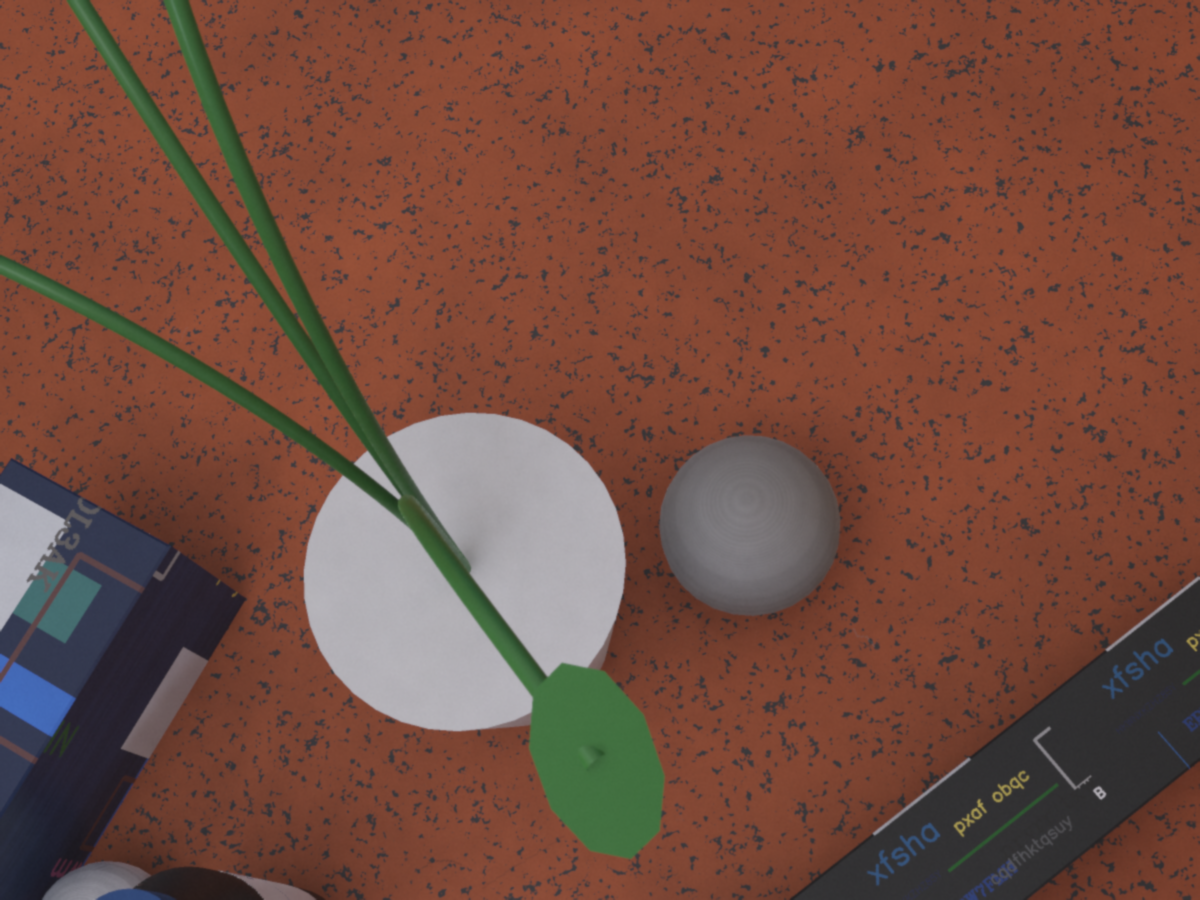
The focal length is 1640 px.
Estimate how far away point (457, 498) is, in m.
0.47
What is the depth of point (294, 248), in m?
0.60
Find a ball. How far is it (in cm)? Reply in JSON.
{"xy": [750, 525], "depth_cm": 48.8}
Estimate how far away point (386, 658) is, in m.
0.46
